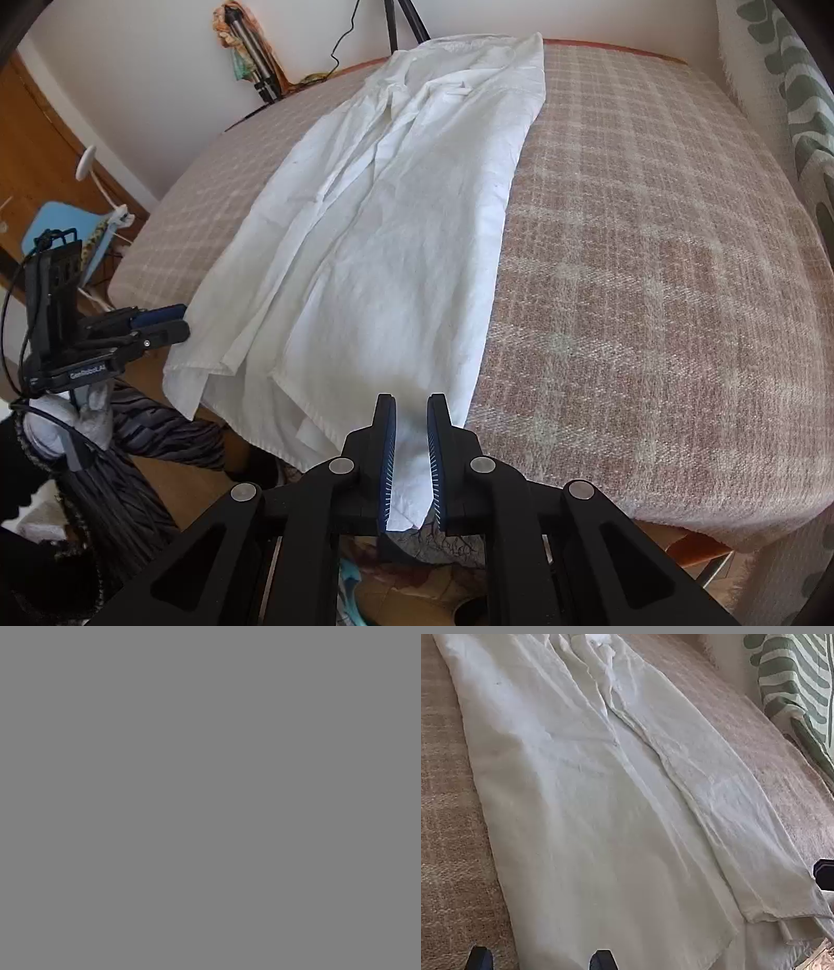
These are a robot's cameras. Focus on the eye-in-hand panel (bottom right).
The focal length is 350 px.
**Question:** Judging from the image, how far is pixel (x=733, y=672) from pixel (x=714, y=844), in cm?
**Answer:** 56.9 cm

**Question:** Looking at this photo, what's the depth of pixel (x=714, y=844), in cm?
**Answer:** 22.4 cm

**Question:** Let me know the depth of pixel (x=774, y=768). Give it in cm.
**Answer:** 41.9 cm

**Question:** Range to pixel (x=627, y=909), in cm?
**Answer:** 16.1 cm

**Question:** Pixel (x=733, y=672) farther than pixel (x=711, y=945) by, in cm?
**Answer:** 51.1 cm

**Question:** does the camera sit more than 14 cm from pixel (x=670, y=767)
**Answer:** yes

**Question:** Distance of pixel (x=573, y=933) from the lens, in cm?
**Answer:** 13.6 cm

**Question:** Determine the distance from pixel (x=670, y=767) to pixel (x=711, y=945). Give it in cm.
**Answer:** 13.7 cm

